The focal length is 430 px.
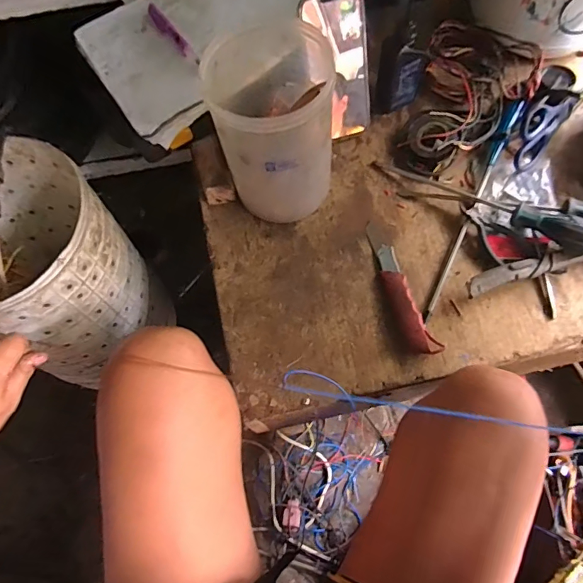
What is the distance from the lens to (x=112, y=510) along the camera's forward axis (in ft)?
1.355

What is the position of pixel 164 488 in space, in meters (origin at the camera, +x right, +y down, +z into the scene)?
(-0.126, 0.199, 0.411)

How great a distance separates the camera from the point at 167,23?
0.626 metres

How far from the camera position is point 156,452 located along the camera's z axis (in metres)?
0.413

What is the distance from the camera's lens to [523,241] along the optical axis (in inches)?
21.71

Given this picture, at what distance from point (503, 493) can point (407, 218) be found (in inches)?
14.17

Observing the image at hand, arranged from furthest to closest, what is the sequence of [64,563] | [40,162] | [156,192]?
1. [156,192]
2. [64,563]
3. [40,162]

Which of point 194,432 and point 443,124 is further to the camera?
point 443,124

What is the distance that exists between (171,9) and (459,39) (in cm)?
41.4

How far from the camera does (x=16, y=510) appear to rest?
73.3 centimetres

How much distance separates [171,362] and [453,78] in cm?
56.3

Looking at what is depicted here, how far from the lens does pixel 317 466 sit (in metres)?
0.747

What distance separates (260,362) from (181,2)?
50.2 centimetres

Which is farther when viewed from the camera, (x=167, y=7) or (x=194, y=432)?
(x=167, y=7)

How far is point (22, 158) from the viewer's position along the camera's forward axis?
63.6cm

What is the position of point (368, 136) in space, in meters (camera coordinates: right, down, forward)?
(0.112, -0.214, 0.647)

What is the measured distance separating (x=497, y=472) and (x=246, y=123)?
1.366 feet

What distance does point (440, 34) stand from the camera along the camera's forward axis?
70.5cm

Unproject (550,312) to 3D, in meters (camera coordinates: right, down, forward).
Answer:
(0.313, 0.028, 0.509)

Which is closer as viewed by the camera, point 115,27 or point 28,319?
point 28,319

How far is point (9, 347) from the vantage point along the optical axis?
40.6 centimetres

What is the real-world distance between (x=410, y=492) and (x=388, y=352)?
6.43 inches

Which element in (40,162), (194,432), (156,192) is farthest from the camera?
(156,192)
